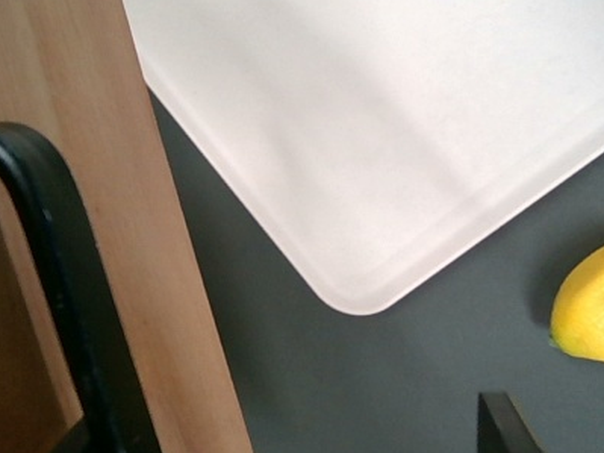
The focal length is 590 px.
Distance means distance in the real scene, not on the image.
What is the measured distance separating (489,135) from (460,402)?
0.177 m

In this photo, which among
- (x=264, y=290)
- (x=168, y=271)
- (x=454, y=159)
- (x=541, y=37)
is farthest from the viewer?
(x=264, y=290)

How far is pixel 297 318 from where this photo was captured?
1.335ft

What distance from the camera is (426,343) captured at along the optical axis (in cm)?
38.2

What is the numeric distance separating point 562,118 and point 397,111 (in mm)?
95

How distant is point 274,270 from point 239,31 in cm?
15.9

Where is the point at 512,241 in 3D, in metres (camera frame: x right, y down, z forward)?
(0.129, 0.009, 0.349)

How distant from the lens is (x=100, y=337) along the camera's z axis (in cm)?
11.9

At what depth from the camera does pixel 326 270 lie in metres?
0.388

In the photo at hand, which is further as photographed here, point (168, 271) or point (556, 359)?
point (556, 359)

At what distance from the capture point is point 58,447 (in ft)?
0.392

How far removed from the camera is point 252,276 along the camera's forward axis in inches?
16.15

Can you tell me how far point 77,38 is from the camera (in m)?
0.192

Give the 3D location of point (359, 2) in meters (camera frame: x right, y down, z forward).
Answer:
(0.034, -0.133, 0.340)

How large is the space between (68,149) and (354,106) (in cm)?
21.3

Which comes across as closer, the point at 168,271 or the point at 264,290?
the point at 168,271

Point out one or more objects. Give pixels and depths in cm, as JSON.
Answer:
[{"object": "handle", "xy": [73, 279], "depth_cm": 11.6}]

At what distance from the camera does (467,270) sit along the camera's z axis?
36.2 cm
